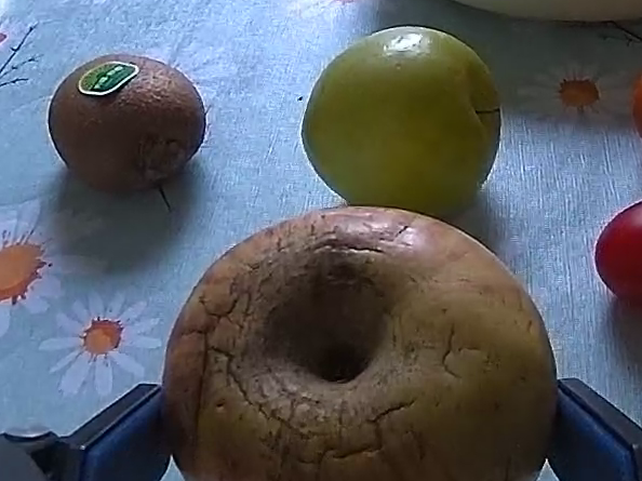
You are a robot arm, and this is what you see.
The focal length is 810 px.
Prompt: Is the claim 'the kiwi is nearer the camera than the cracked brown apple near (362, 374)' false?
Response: yes

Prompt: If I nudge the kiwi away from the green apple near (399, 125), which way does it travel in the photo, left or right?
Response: left

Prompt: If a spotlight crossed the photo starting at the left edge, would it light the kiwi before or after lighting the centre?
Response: before

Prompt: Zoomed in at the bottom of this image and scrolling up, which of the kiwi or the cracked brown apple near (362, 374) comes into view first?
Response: the cracked brown apple

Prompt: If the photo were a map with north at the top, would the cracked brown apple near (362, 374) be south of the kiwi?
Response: yes

